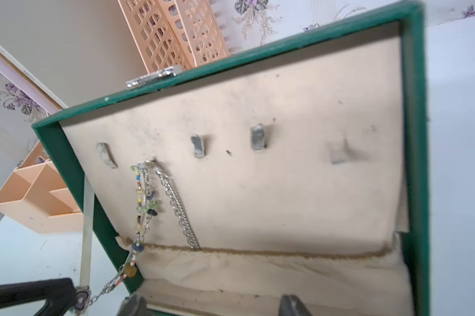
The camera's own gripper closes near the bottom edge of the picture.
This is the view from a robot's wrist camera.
- Would the tool's pointing direction hit within 2.1 cm of the lid @ (279,187)?
- nope
- The lid @ (279,187): how far in front of the fingers, along the direction the hand points?
- 7.5 cm
